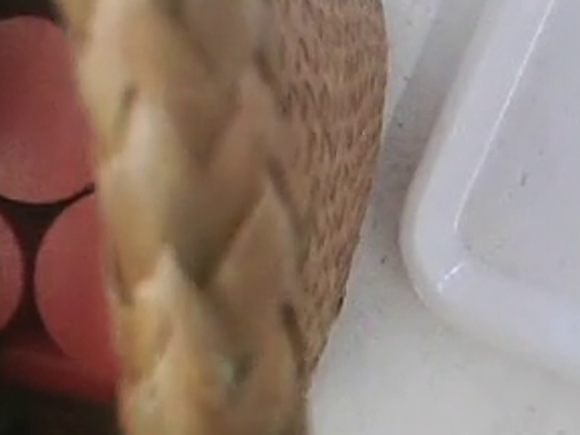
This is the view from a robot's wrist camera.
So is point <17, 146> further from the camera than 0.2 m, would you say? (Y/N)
Y
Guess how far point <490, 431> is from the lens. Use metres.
0.302 m
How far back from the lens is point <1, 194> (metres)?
0.259 m
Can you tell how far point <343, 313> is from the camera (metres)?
0.308 m
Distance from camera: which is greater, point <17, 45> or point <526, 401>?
Point <526, 401>
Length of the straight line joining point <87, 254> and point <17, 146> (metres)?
0.032 m
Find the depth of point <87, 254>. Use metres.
0.254 m
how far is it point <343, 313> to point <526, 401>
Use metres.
0.063 m
